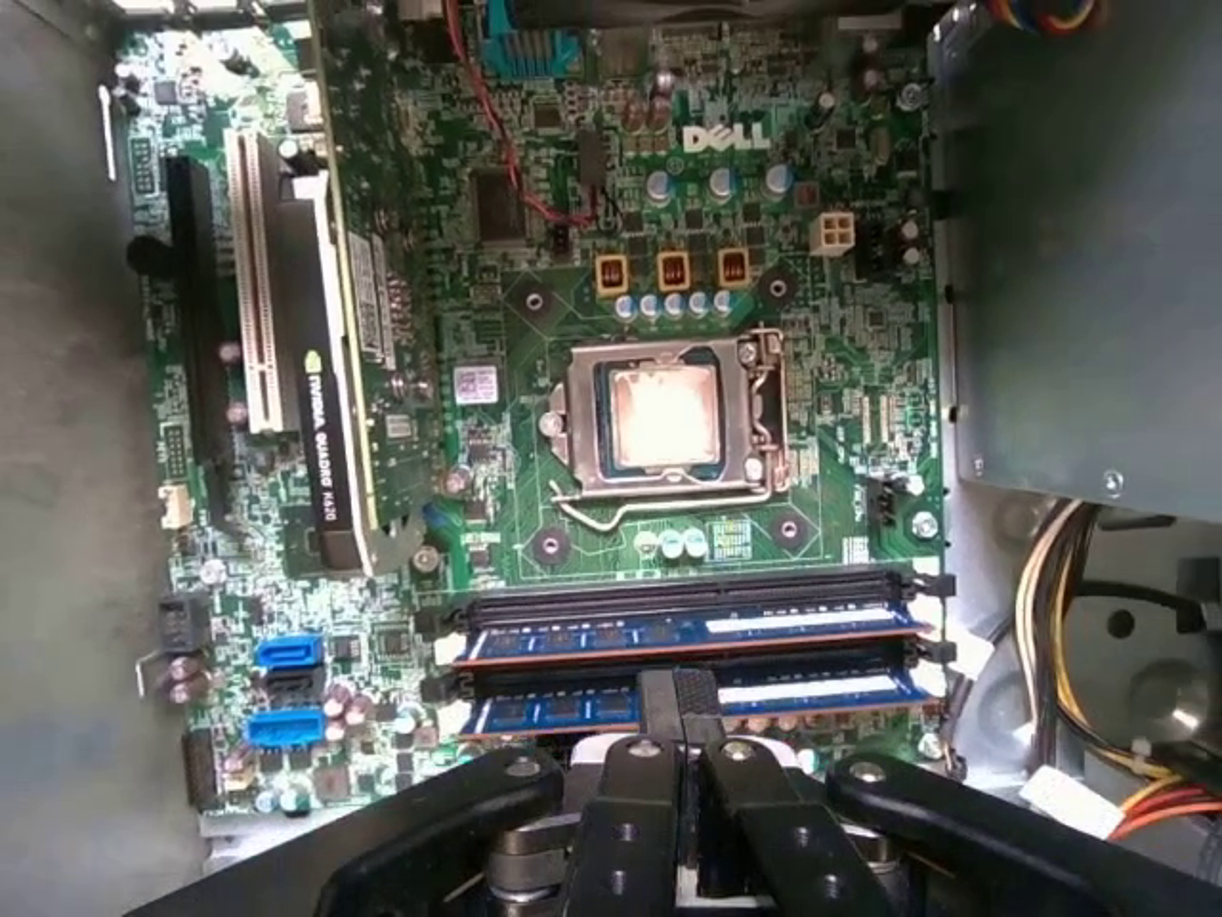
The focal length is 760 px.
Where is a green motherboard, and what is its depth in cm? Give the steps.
Location: (728, 176)
Opposite edges: (154, 416), (936, 368)
Apparent size = √((936 - 154)² + (416 - 368)²) = 783 px
Physical size ≈ 24.3 cm
Distance from the camera = focal length · physical size / apparent size = 760 · 24.3 / 783 = 23.6 cm
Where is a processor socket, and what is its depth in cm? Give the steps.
Location: (652, 419)
Opposite edges: (549, 440), (783, 418)
Apparent size = √((783 - 549)² + (440 - 418)²) = 235 px
Physical size ≈ 7.3 cm
Distance from the camera = focal length · physical size / apparent size = 760 · 7.3 / 235 = 23.6 cm
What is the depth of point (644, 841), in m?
0.09
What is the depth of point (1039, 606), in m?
0.24
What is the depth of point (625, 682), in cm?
22.0
